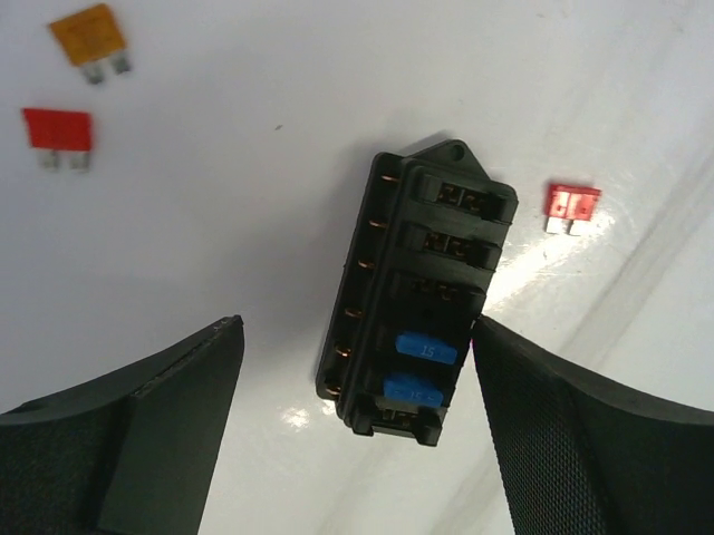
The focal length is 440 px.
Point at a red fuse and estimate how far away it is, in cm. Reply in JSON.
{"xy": [56, 130], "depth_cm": 13.9}
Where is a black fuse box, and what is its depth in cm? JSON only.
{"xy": [435, 217], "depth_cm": 13.8}
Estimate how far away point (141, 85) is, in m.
0.141
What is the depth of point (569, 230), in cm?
16.9
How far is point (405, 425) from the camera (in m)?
0.152
